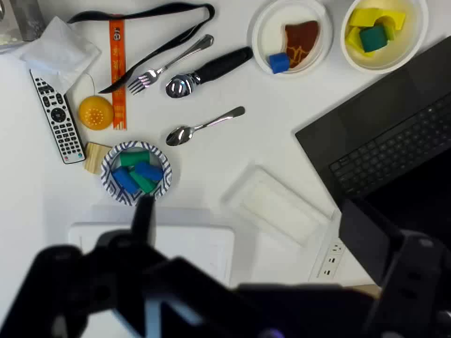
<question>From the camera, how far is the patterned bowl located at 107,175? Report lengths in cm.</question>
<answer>approximately 75.6 cm</answer>
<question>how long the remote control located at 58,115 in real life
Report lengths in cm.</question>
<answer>approximately 16.9 cm</answer>
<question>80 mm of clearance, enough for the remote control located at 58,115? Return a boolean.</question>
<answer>true</answer>
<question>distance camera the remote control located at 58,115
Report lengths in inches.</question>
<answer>approximately 27.3 in</answer>
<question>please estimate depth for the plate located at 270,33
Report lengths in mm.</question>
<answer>approximately 659 mm</answer>
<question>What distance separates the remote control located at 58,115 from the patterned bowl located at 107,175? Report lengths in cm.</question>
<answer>approximately 16.2 cm</answer>
